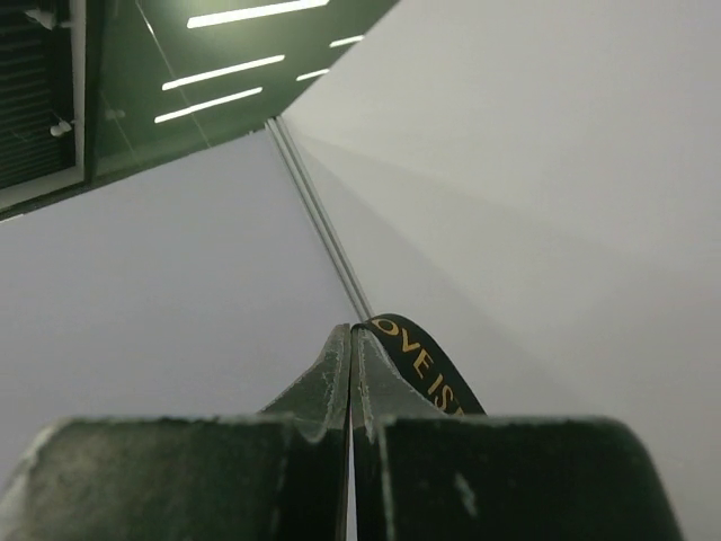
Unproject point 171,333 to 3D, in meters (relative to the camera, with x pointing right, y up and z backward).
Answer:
(-0.360, -0.118, -0.846)

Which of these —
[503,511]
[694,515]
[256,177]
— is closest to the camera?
[503,511]

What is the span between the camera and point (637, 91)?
448 mm

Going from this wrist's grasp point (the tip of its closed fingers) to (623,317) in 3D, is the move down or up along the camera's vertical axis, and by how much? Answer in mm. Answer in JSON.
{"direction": "down", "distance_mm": 39}

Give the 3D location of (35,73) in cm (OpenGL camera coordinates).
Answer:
(-160.7, 98.4, -216.7)

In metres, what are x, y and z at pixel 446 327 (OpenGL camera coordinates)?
(0.174, -0.110, -0.873)

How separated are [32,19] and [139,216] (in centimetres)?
167.6

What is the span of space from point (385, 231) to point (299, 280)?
0.780ft

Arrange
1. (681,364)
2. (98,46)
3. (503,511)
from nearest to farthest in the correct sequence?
1. (503,511)
2. (681,364)
3. (98,46)

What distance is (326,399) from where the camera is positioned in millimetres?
84

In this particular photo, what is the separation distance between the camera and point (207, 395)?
0.880 metres

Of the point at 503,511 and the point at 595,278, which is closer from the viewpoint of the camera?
the point at 503,511

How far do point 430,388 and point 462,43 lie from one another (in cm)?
54.2

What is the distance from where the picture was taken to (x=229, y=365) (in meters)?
0.903

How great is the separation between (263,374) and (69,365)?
35.5cm

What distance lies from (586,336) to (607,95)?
33.0cm

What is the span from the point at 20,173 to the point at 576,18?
3.838 meters

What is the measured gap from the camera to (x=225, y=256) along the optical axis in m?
0.903

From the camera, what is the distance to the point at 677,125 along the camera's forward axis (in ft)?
1.429

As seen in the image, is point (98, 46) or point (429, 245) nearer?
point (429, 245)

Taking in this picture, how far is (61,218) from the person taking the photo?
75.2cm

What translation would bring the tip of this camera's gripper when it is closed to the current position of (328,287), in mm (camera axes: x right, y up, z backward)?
(-68, -17, -876)

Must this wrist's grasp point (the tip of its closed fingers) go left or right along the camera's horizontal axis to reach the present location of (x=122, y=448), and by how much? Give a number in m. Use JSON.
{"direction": "left", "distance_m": 0.016}

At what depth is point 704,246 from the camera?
46.5cm

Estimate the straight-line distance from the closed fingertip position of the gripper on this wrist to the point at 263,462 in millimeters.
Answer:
117

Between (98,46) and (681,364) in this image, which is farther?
(98,46)

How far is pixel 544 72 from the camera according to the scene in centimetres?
50.9
